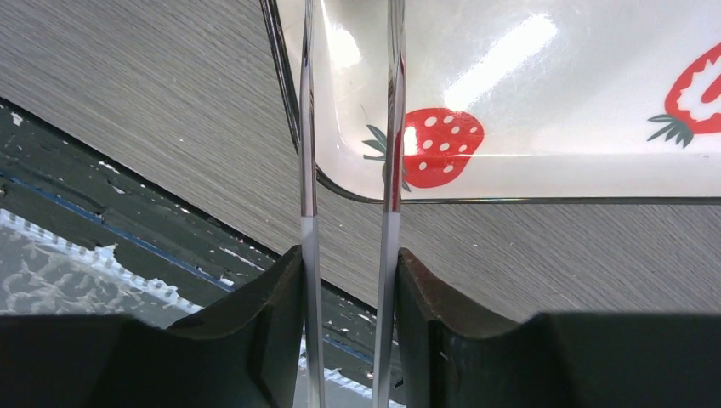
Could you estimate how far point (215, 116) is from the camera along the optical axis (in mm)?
214

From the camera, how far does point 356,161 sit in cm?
21.3

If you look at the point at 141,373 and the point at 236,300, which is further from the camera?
the point at 236,300

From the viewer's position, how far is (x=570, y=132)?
18.9 cm

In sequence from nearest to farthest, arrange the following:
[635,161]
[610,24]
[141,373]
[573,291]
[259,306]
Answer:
[141,373] < [259,306] < [610,24] < [635,161] < [573,291]

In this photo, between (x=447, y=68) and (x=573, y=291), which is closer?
(x=447, y=68)

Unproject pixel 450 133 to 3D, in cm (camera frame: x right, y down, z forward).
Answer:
(5.1, -4.0, 19.8)

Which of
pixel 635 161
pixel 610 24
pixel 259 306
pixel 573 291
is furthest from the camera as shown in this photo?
pixel 573 291

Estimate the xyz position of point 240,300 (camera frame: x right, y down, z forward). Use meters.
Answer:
(-0.028, 0.022, 0.089)

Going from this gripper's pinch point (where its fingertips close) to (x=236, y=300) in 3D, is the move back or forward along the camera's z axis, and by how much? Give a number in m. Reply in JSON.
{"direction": "back", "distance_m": 0.060}

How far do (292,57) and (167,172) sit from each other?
5.13 inches

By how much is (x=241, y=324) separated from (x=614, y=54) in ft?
0.623

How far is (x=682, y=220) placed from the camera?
21.9 cm

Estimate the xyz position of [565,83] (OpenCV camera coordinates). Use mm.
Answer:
(100, -60, 174)

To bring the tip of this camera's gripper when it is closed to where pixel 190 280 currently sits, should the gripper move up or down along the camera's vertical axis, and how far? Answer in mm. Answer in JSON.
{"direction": "down", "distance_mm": 44}

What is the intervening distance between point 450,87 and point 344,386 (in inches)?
13.63

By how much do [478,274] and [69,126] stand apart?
0.961 feet

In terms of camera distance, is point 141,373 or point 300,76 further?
point 300,76

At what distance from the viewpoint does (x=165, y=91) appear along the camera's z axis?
0.208 metres

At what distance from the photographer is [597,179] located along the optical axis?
19.6 cm

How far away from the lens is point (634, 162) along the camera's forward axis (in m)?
0.192

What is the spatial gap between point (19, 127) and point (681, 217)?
1.368ft

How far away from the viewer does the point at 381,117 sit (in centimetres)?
19.7

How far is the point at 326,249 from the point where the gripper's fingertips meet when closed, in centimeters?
12.7

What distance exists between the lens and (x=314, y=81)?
0.184 m

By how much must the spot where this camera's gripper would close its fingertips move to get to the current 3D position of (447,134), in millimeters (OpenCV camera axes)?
(52, -58, 49)

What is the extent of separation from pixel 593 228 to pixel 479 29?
149mm
